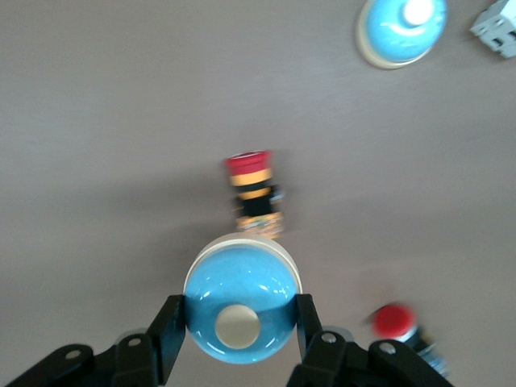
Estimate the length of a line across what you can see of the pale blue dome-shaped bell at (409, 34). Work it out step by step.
Physical span ~ 6.4 cm
Edge pixels: (355, 34), (440, 34)
Apparent span = 440 - 355 = 85 px
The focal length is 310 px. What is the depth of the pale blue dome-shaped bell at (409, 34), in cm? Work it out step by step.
Distance from the camera = focal length * physical span / apparent span = 310 * 6.4 / 85 = 23.3 cm
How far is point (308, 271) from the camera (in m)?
0.307
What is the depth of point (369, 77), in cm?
27.3
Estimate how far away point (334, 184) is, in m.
0.291
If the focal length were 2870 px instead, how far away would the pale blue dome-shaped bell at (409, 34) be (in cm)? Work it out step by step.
Distance from the camera = focal length * physical span / apparent span = 2870 * 6.4 / 85 = 216.1 cm
